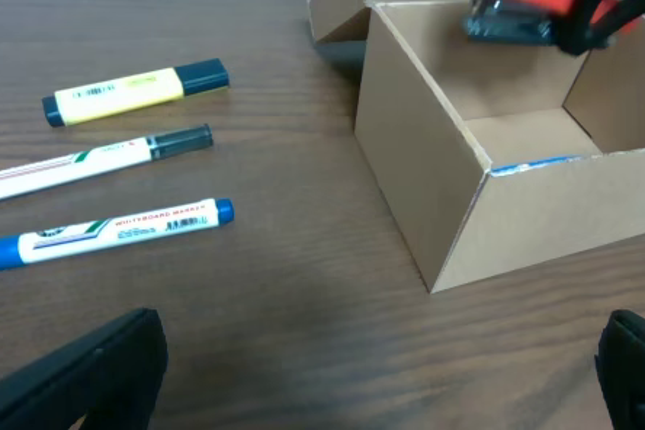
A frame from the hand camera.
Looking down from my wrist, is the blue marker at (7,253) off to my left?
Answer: Yes
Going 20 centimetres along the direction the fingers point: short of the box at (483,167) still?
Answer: No
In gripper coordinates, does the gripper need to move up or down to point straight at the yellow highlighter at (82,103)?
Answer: Down
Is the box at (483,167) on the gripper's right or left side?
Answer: Right
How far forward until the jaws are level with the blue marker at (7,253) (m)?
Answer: About 0.112 metres
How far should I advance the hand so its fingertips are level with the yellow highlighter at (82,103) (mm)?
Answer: About 215 millimetres
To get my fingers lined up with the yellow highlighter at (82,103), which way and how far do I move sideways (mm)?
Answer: 189 millimetres left
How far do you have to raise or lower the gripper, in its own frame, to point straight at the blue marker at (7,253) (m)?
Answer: 0.062 metres down
